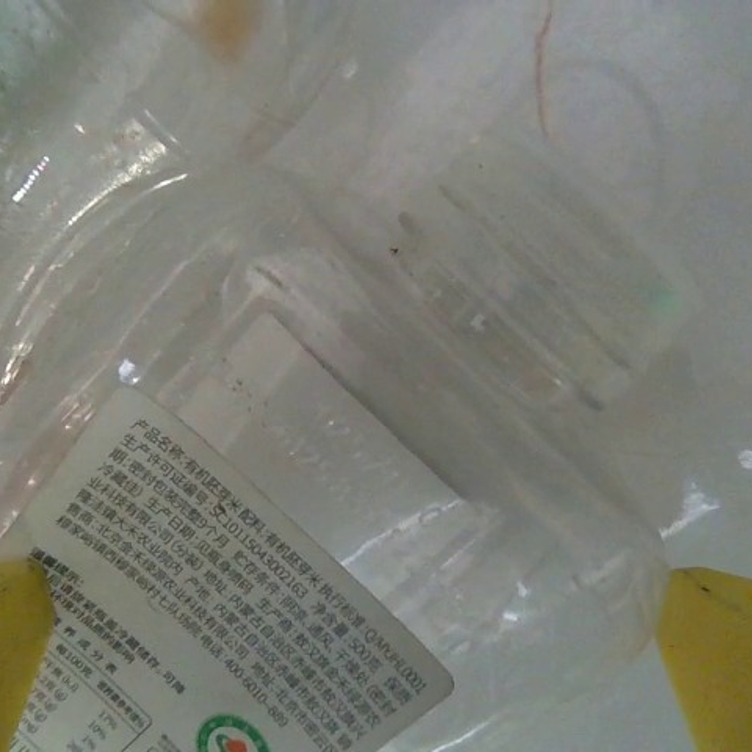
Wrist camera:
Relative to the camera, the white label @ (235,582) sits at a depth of 86 millimetres.
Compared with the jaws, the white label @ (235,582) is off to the left.
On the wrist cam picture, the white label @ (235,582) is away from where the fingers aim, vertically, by 8 millimetres up.
